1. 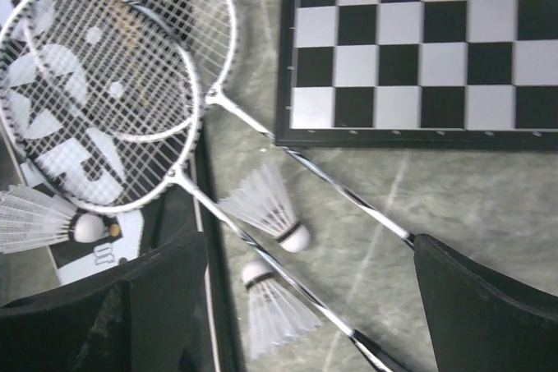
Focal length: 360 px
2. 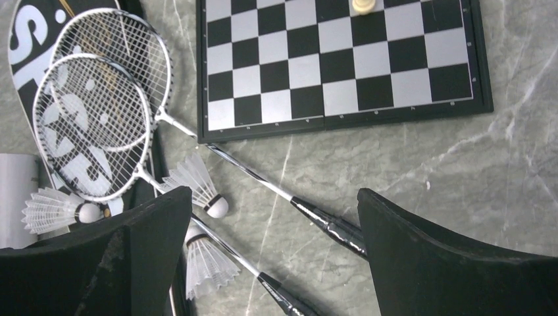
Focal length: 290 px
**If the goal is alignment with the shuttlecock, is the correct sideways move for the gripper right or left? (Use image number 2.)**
left

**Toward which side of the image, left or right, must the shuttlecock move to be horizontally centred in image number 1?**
right

